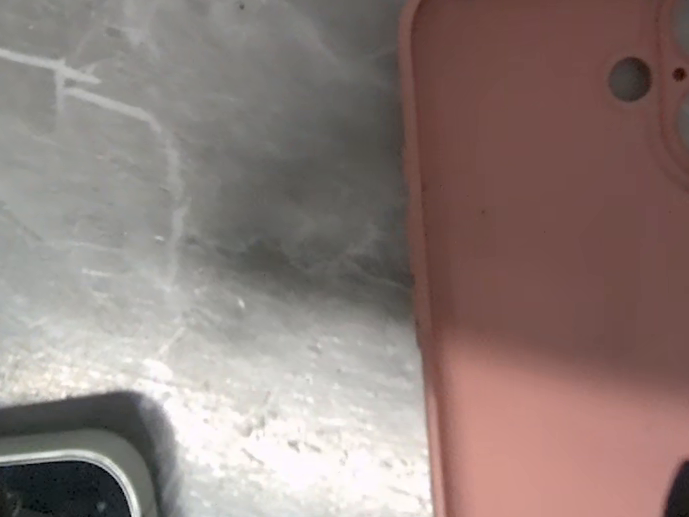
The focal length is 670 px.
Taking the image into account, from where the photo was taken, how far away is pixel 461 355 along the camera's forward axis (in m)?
0.141

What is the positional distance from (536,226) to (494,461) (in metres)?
0.046

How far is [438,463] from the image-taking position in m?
0.143

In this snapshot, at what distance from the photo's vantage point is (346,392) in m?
0.147

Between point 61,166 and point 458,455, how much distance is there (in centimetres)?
9.9

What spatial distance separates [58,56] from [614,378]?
0.127m

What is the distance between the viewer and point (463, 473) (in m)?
0.147

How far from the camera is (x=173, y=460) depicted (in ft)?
0.505

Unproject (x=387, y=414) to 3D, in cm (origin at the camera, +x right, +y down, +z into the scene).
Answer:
(0.9, 2.9, 14.7)

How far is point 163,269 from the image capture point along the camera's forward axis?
5.63 inches

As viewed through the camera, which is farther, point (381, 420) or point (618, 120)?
point (381, 420)

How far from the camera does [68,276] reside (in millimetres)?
145

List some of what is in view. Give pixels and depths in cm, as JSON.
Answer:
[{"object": "empty pink case", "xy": [622, 262], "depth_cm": 13.4}]

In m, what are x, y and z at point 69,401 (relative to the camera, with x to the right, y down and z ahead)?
(-0.059, 0.028, 0.152)

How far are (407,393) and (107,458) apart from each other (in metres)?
0.062

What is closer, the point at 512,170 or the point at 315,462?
the point at 512,170

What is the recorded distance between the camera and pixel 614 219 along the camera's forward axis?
132mm
